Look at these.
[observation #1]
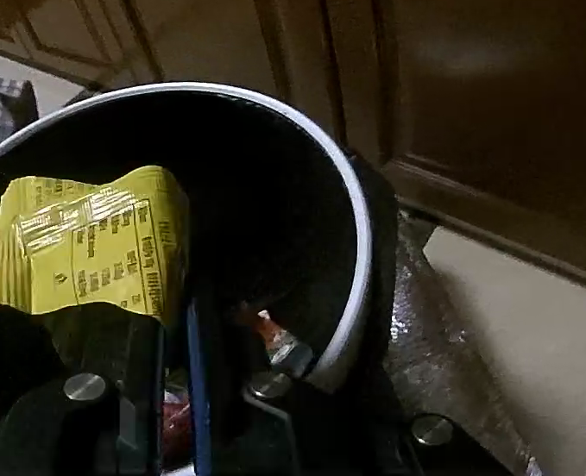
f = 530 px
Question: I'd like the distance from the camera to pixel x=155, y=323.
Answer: 10.3 cm

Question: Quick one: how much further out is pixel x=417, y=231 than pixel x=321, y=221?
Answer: 54.4 cm

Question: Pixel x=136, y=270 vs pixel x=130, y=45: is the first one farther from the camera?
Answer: Nope

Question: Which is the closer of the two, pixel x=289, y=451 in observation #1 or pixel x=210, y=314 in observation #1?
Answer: Pixel x=289, y=451 in observation #1

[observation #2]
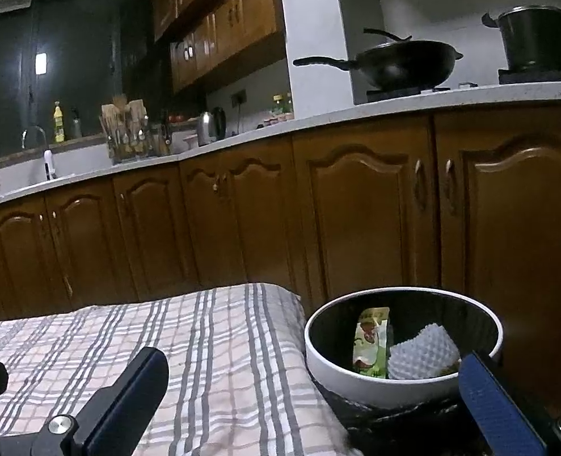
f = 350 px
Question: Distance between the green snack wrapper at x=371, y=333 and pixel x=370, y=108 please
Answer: 55.9 cm

